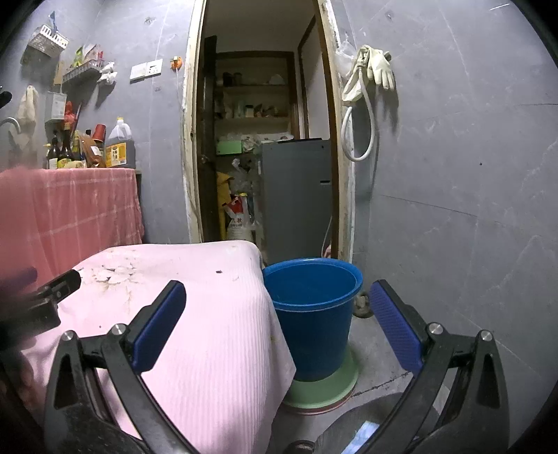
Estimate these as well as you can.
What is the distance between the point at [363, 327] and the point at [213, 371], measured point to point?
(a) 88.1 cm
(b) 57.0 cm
a
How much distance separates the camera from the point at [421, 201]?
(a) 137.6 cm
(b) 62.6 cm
b
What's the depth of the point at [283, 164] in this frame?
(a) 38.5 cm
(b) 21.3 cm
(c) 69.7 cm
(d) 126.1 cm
d
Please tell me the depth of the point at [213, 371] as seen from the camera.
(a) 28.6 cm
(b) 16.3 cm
b
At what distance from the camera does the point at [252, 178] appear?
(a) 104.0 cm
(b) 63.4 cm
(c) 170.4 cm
c
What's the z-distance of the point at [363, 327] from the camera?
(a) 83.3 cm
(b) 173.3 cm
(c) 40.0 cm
a
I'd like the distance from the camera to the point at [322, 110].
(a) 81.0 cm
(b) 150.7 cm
b
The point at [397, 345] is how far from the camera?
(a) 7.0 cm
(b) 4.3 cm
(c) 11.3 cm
a
